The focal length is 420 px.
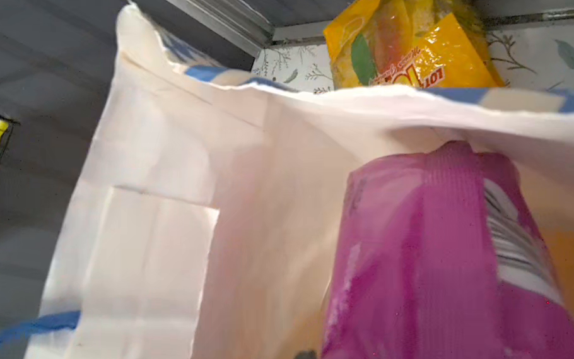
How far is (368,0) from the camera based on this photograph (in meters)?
0.401

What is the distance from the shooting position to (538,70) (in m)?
0.315

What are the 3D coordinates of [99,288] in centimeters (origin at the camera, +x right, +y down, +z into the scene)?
(-5.9, 3.1, 14.6)

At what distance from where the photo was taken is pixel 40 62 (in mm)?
517

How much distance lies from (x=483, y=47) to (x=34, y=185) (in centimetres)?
51.9

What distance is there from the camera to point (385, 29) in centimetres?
36.8

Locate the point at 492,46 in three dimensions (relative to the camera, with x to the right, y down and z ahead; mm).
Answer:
(180, -110, 350)

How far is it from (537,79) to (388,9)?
138mm

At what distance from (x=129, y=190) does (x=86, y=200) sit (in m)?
0.014

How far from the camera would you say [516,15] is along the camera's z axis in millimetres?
353

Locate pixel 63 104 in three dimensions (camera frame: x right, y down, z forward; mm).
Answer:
(-272, -90, 541)

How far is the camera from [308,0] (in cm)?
54.4

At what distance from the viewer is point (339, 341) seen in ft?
0.269

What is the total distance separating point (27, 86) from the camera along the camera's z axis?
0.514m

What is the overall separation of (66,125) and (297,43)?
12.22 inches

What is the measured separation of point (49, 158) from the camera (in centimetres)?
54.4
